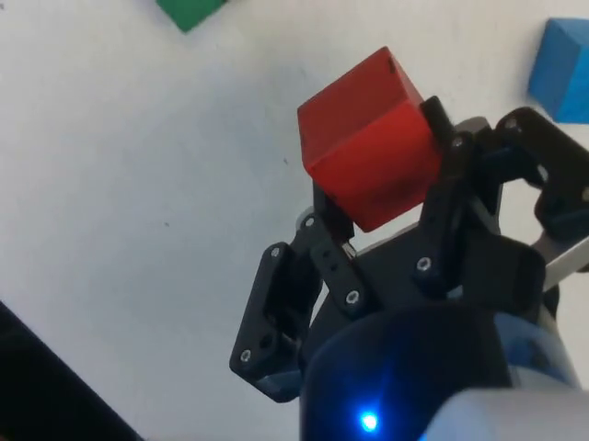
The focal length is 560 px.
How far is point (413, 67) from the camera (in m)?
0.375
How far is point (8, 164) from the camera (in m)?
0.412
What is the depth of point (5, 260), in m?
0.471
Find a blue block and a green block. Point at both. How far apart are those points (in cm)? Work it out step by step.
Blue block: at (559, 82), depth: about 34.4 cm
Green block: at (187, 13), depth: about 30.0 cm
Difference in the image plane: about 22.0 cm
Depth difference = 34.4 - 30.0 = 4.4 cm
Distance = sqrt(difference in the image plane^2 + depth difference^2) = sqrt(22.0^2 + 4.4^2) = 22.4 cm
